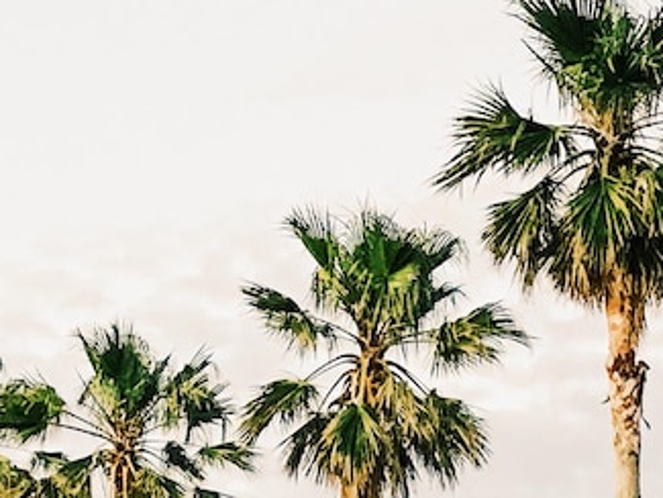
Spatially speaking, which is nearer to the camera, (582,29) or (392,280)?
(582,29)

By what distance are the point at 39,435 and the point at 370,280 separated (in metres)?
14.3

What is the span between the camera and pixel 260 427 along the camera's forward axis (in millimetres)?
47120

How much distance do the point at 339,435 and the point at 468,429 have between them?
284cm

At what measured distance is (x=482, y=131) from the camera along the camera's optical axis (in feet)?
131

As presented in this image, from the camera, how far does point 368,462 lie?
45.6 m

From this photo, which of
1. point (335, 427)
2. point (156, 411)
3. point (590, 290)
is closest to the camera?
point (590, 290)

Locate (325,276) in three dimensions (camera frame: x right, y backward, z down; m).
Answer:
(-0.13, -47.69, 0.59)

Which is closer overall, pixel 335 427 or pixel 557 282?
pixel 557 282

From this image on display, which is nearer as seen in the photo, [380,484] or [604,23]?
[604,23]

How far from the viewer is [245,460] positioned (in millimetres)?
55950

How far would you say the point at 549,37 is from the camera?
39.4 metres

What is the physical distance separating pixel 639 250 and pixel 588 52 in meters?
3.60

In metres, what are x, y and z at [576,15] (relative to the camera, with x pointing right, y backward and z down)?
(4.27, -39.37, -4.07)

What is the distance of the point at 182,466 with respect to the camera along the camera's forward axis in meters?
55.9

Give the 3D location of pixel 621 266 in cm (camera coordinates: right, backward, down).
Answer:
(491, -3814, 30)

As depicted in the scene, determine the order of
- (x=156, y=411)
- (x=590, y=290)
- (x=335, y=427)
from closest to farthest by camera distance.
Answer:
(x=590, y=290) → (x=335, y=427) → (x=156, y=411)

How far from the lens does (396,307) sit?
47.1 meters

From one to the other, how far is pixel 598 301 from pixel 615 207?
5.78 feet

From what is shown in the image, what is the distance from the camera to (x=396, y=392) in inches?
1841

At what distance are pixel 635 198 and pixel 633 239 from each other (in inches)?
30.0

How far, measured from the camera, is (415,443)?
4688cm

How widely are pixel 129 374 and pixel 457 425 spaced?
38.9 feet
